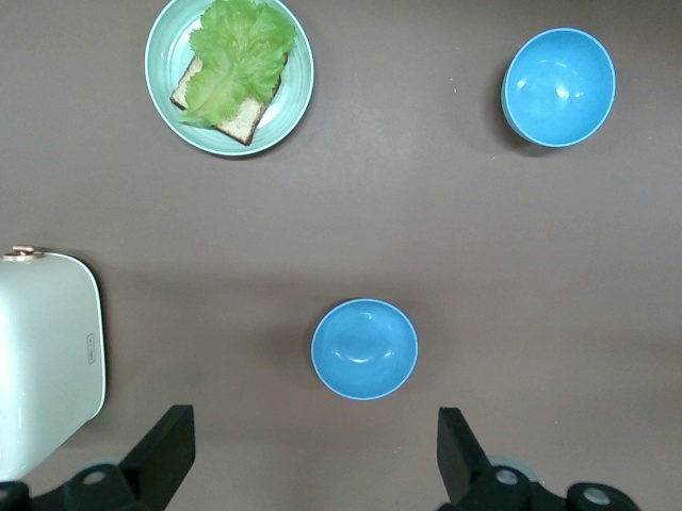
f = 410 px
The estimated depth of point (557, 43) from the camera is 48.9 cm.
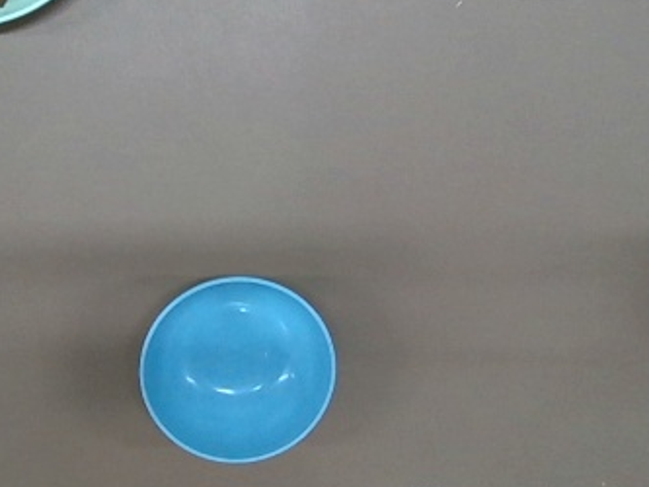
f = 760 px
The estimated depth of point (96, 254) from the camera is 53.4 cm.
